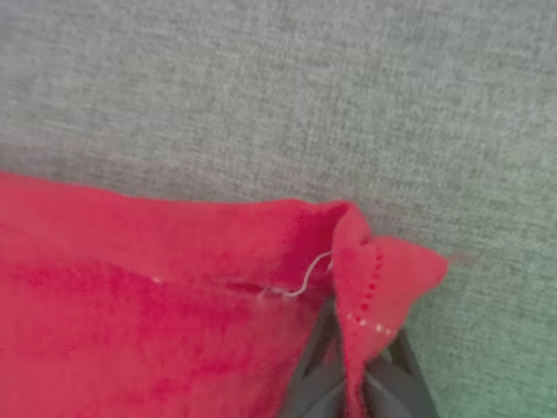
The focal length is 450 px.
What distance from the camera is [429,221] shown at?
0.093m

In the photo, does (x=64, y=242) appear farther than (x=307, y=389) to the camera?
Yes

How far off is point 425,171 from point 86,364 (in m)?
0.085

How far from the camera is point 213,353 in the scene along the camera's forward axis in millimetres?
98

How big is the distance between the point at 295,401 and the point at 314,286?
2.8 centimetres

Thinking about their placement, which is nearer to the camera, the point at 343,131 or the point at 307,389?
the point at 307,389

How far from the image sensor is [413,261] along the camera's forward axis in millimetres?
84

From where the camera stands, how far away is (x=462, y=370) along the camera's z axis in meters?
0.090

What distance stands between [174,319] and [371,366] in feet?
0.151

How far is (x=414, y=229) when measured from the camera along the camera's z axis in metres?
0.093

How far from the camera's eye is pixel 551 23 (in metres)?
0.089

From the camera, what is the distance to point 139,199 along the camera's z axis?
4.06 inches

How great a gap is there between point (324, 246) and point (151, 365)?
0.046m

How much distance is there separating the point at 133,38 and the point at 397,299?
0.086 m

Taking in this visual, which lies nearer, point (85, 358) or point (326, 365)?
point (326, 365)

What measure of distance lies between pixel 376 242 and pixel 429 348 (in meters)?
0.027

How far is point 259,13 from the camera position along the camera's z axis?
0.106 metres

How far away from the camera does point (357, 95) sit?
9.9 centimetres

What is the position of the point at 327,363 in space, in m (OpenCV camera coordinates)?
(0.008, 0.026, 0.075)

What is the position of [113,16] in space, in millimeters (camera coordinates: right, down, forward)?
(-38, -46, 115)

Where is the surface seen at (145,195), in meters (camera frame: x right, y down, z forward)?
(-0.030, -0.003, 0.110)
